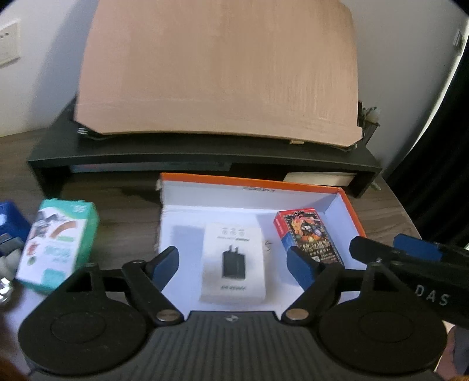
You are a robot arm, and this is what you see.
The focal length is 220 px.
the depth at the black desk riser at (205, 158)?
0.217 metres
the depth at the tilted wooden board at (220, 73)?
0.219 metres
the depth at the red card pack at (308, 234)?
0.240 metres
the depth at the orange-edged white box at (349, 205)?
0.253 metres
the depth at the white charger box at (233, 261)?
0.193 metres
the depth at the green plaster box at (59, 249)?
0.152 metres
